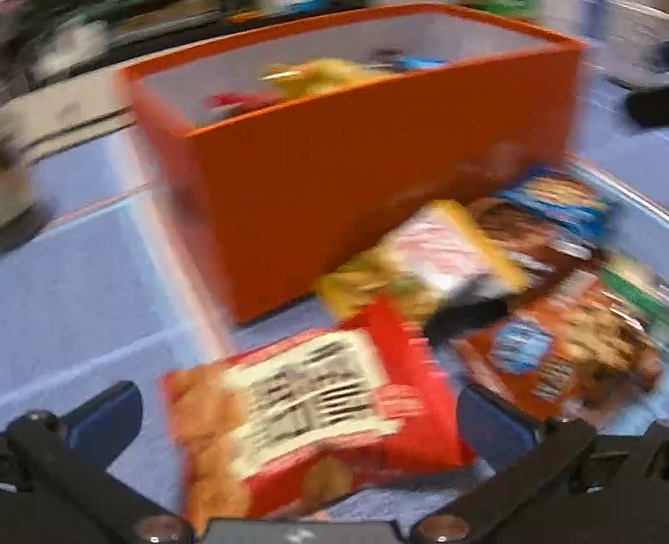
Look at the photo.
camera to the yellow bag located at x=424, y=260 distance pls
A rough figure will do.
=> Looks like 0.21 m.
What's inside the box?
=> Some colorful snack packets
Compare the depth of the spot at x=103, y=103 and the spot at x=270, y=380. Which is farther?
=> The spot at x=103, y=103 is deeper.
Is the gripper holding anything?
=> Its jaws are open on either side of a red snack packet, but they don't seem to be gripping it.
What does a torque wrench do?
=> It tightens a bolt or nut to a set amount of torque.
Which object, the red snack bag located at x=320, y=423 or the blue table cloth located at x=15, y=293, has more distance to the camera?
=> It would be the blue table cloth.
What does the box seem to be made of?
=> It looks like it's made of cardboard.
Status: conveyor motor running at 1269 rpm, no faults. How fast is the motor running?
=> 1269 rpm
